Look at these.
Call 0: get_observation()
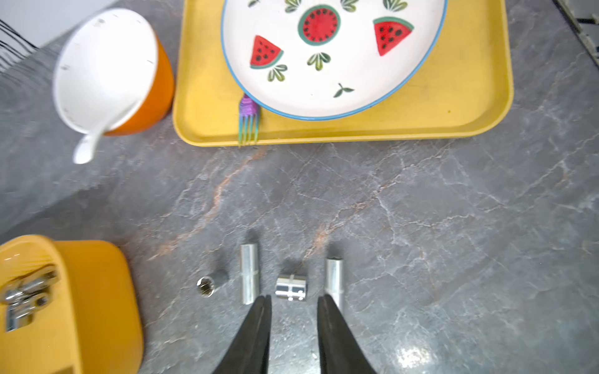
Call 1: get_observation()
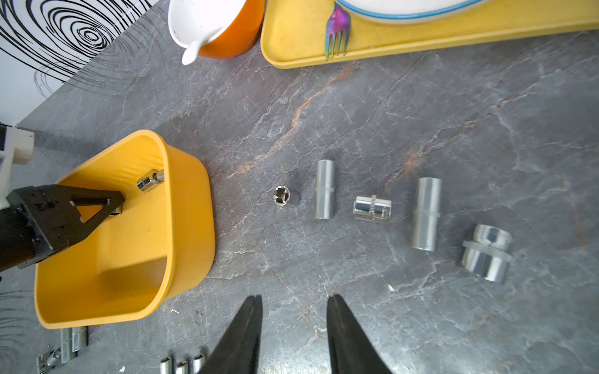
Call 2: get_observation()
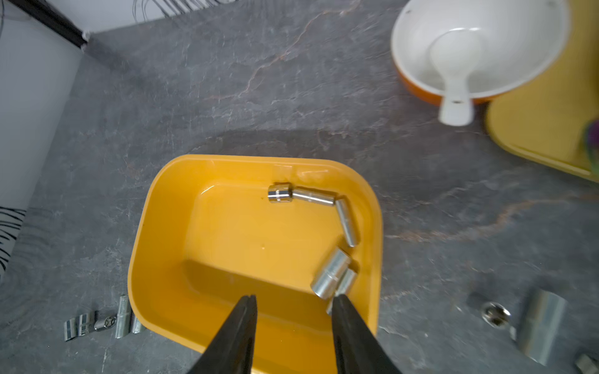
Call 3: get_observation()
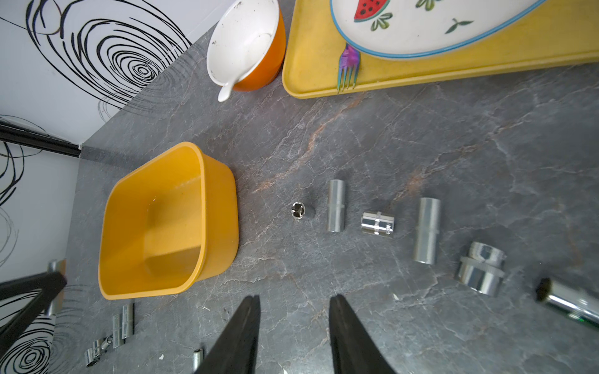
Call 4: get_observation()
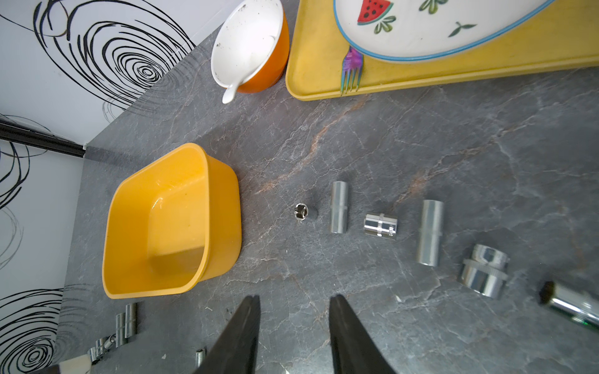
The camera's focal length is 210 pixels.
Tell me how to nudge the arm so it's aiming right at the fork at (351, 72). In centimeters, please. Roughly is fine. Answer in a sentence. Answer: The sideways and vertical offset from the gripper's axis to the fork at (351, 72) is 6 cm right and 9 cm up.
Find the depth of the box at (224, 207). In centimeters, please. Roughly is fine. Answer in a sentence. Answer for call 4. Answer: As far as I can tell, the box at (224, 207) is 25 cm from the camera.
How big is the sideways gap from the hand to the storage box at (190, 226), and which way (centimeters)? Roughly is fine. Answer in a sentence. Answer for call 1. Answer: Measured left/right from the fingertips, the storage box at (190, 226) sits 10 cm left.
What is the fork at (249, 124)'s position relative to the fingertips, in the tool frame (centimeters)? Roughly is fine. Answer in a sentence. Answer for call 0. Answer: My fingers reach the fork at (249, 124) once I move 5 cm left, 4 cm up and 16 cm forward.
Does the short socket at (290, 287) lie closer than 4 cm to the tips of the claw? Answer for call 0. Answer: No.
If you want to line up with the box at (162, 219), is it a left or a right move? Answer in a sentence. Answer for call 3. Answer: The lateral correction needed for the box at (162, 219) is to the left.
